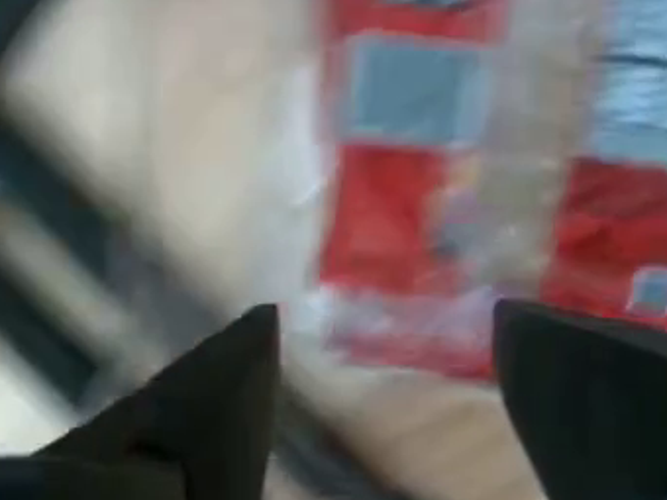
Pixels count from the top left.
**Relative to the gripper, where exactly is the red popcorn packet near x=516, y=118: left/right, above/below, ahead/behind? Round it. Spell it out.**
Six centimetres to the right, one centimetre up, twelve centimetres forward.

